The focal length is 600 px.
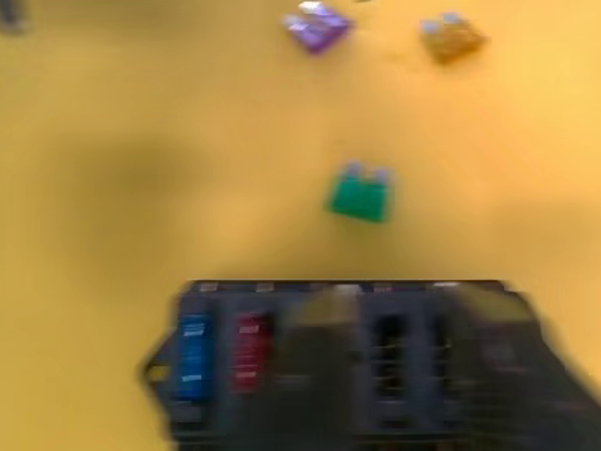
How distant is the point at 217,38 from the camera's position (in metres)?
0.21

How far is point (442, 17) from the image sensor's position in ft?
0.70

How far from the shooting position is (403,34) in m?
0.21

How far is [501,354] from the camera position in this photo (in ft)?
0.24

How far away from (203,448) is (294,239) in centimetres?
6.6

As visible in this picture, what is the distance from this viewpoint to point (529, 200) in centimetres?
18.8

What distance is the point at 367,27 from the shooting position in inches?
8.29

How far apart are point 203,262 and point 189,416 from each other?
0.05m

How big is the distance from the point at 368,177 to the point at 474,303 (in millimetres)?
106

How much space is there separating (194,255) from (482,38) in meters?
0.12

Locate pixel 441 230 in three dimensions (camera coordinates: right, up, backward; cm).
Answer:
(4.5, -0.2, -18.4)

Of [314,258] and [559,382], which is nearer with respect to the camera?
[559,382]

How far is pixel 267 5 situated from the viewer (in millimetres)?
213

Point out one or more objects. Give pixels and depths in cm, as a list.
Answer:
- amber fuse (447, 43): 20.5 cm

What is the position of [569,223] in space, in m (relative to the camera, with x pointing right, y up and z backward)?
(0.087, 0.001, -0.186)

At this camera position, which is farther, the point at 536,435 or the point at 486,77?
the point at 486,77

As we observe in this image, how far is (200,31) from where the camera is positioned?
0.686 ft
